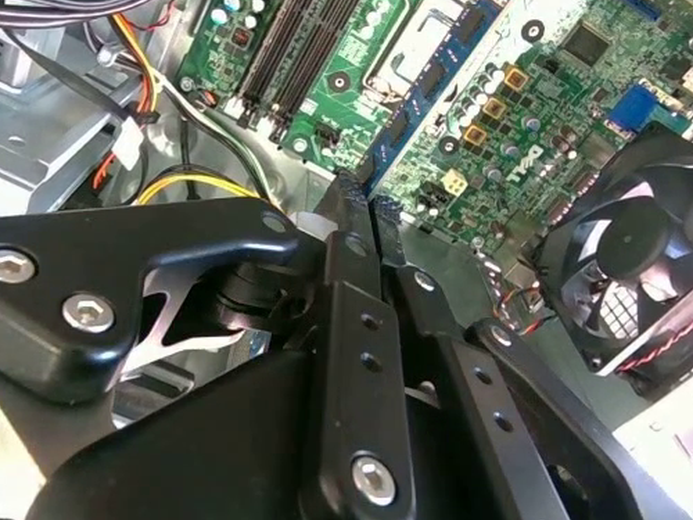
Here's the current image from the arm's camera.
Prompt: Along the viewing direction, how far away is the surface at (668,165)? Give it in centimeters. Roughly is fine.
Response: Looks like 25 centimeters.

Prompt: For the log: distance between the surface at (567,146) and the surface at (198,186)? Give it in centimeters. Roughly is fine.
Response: Approximately 22 centimeters.

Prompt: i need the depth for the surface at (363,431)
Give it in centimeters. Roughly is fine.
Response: 7 centimeters.

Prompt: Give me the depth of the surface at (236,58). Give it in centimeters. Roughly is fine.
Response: It's 29 centimeters away.

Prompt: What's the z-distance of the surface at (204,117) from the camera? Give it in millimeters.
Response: 309 millimeters or so.

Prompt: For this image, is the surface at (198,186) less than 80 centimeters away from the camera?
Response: yes

